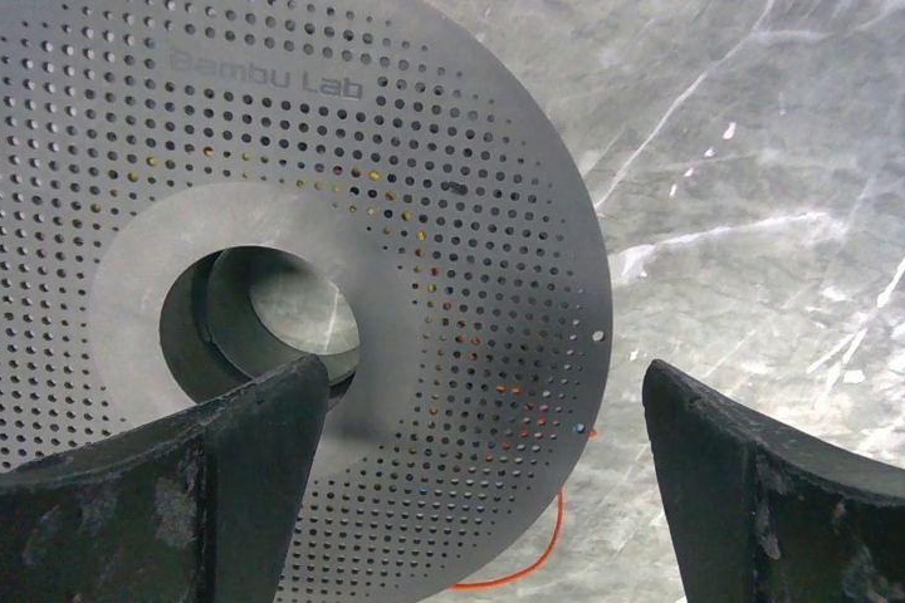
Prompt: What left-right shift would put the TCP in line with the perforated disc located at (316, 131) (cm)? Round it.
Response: left 4

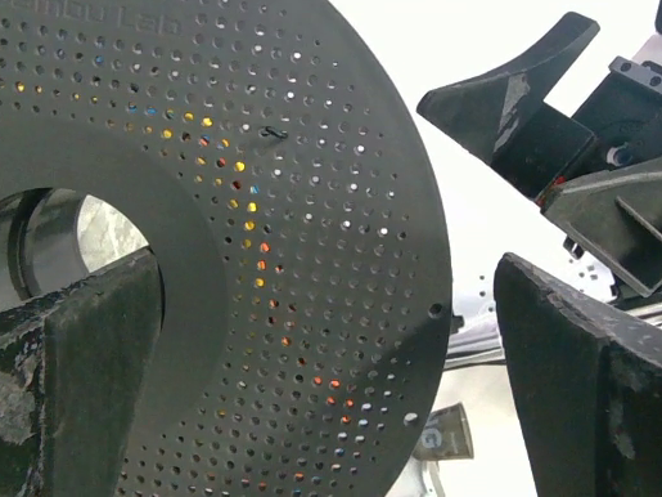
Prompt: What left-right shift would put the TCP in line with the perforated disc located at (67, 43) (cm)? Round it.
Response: left 6

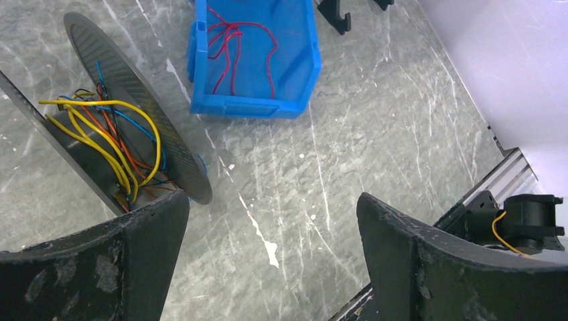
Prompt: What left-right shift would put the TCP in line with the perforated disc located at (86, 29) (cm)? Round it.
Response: left 14

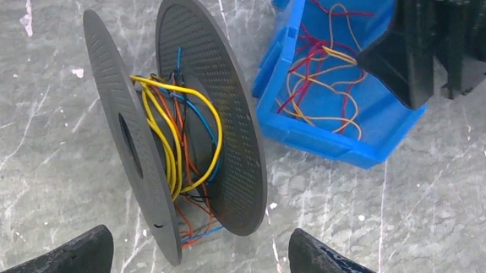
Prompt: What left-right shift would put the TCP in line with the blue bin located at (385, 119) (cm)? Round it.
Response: right 19

